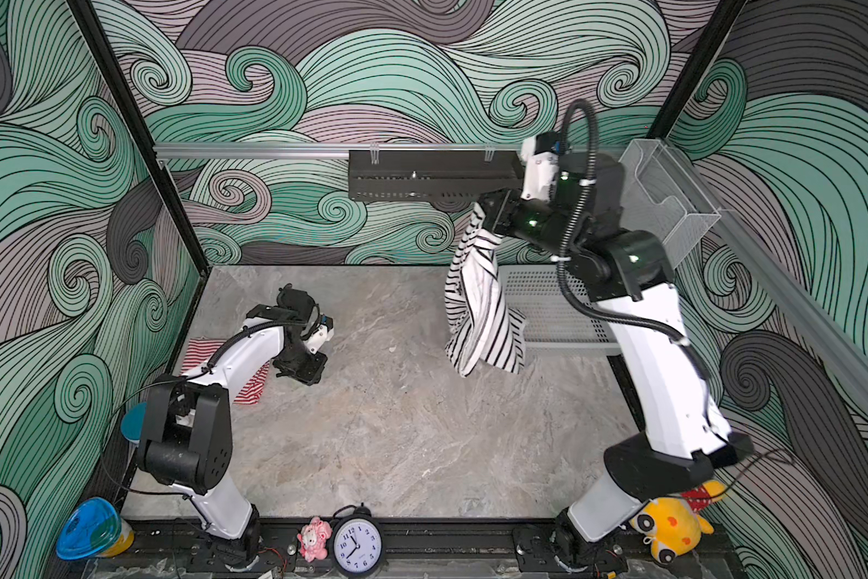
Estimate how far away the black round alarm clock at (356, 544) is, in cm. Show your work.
Physical span ≈ 10.1 cm
Endpoints: (329, 549), (383, 538)
Span in pixels = sqrt((383 - 329)^2 + (549 - 538)^2) = 55 px
Focal length ≈ 400 px
Depth = focal length * physical span / span in pixels = 400 * 10.1 / 55 = 73.5 cm
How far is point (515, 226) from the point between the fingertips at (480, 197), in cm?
11.6
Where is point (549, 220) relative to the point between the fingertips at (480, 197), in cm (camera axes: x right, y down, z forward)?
5.2, 6.4, -13.7
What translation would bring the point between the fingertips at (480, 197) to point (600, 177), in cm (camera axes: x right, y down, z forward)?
6.6, 3.7, -22.7
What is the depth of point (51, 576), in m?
0.691
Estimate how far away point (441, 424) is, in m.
0.914
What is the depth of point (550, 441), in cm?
88.5
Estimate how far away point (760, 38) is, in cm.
70.9
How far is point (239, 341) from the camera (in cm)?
57.8
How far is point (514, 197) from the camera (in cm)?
54.3
